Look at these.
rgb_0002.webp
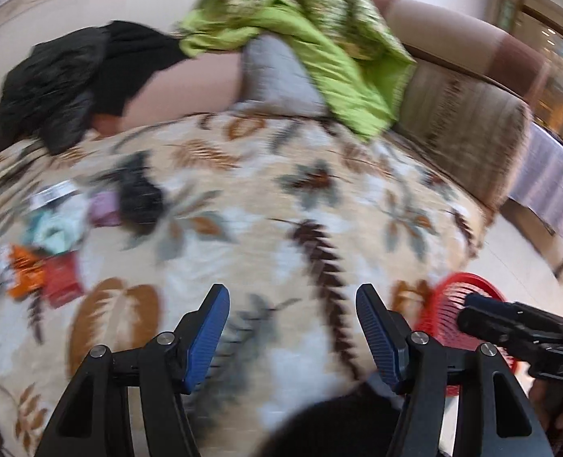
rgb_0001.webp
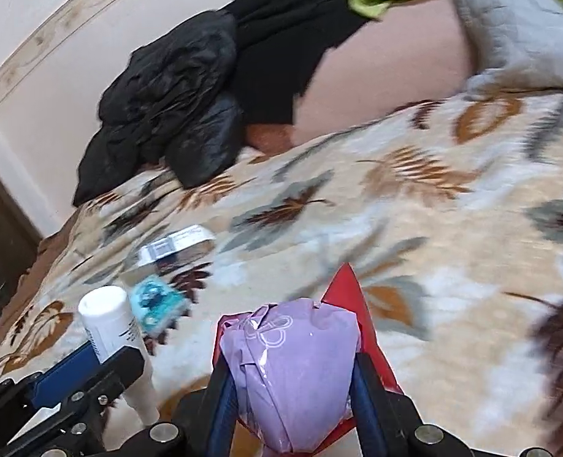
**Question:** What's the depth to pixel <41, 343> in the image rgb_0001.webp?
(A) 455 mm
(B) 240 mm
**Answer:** (A) 455 mm

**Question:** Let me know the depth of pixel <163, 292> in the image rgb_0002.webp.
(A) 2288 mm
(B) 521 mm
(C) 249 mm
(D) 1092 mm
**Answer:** (C) 249 mm

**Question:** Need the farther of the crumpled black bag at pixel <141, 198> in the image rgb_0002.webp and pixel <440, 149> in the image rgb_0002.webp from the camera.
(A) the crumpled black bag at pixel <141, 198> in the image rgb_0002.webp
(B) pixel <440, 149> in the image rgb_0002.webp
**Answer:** (B) pixel <440, 149> in the image rgb_0002.webp

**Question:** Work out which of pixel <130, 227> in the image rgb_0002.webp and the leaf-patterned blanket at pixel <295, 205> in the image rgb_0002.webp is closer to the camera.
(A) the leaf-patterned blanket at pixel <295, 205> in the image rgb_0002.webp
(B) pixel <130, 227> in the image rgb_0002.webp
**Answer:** (B) pixel <130, 227> in the image rgb_0002.webp

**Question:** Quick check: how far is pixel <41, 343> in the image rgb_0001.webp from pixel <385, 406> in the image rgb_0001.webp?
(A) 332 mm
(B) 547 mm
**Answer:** (B) 547 mm

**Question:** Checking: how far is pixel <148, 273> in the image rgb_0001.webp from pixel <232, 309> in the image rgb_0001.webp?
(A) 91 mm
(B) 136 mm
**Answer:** (B) 136 mm

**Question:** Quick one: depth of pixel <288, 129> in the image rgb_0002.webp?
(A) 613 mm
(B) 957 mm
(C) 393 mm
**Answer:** (A) 613 mm

